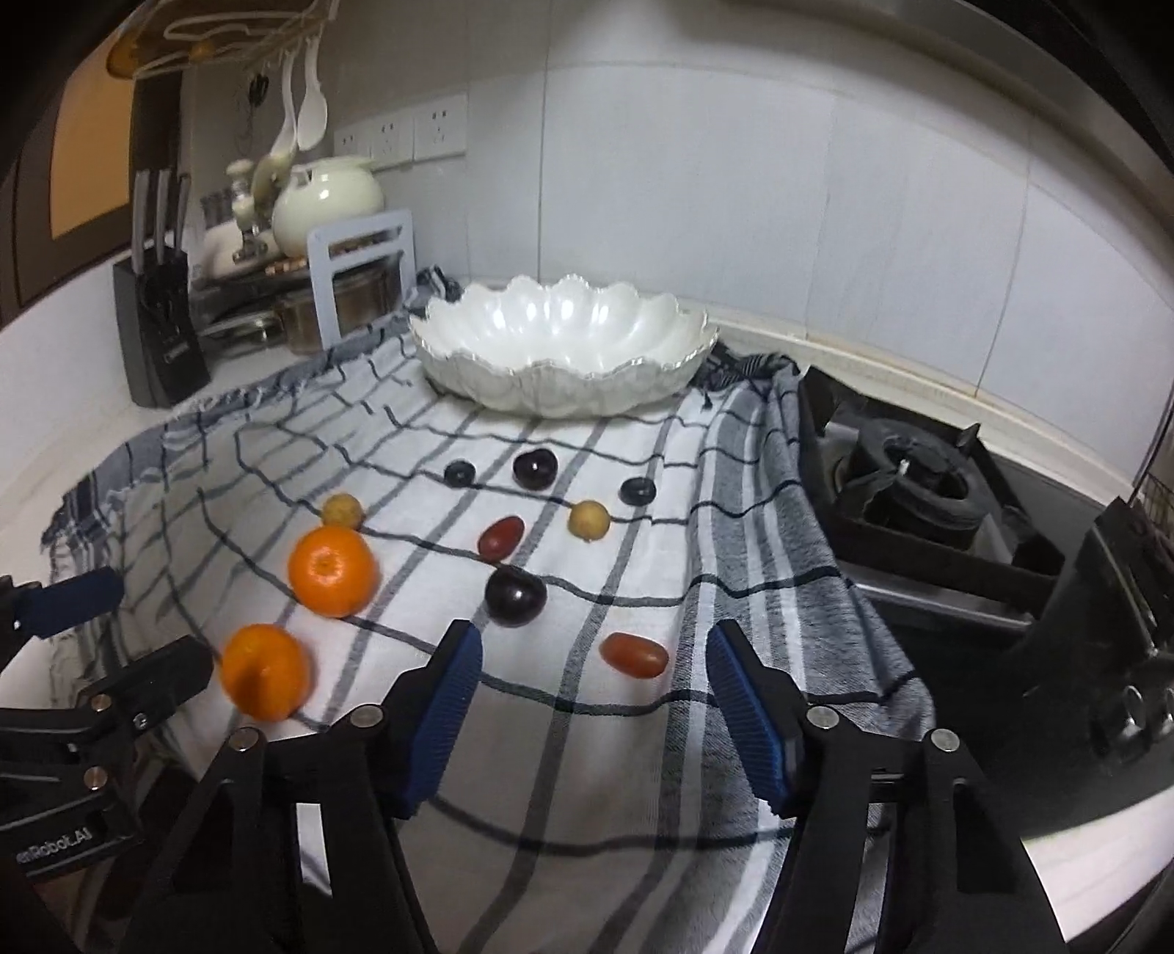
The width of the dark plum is 0.029 m.
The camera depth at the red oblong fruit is 0.192 m.
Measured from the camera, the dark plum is 0.203 m away.
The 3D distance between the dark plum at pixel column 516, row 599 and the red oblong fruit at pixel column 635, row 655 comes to 0.060 m.
